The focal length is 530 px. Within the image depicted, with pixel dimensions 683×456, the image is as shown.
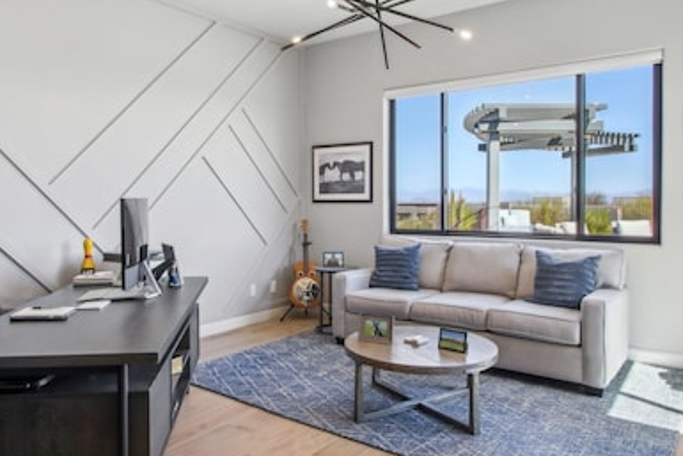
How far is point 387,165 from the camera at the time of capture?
5.56 metres

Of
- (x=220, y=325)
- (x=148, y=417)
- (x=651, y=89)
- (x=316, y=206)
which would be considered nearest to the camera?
(x=148, y=417)

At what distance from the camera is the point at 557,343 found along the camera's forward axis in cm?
359

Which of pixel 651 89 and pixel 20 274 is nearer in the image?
pixel 20 274

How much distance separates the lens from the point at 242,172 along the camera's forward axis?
208 inches

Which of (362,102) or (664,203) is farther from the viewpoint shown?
(362,102)

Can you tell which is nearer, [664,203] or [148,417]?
[148,417]

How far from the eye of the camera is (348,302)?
14.9 ft

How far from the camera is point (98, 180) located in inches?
158

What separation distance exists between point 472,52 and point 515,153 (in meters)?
1.01

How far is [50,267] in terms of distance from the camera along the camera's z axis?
146 inches

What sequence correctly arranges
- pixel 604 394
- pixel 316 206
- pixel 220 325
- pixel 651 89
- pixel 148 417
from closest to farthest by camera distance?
pixel 148 417, pixel 604 394, pixel 651 89, pixel 220 325, pixel 316 206

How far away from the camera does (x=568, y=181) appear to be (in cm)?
462

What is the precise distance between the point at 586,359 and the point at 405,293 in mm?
1465

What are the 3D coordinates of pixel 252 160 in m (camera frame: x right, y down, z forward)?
(-0.92, -0.70, 5.39)

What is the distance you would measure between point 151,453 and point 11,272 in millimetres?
2201

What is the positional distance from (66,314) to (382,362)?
1.56 m

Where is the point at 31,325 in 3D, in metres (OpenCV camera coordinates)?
(-1.28, 0.40, 2.13)

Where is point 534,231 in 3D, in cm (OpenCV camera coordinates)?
(170, 2, 480)

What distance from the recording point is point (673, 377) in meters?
3.88

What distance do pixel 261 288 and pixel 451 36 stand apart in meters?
3.14

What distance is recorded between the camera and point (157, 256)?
3.94 meters

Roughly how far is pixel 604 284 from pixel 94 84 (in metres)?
4.15
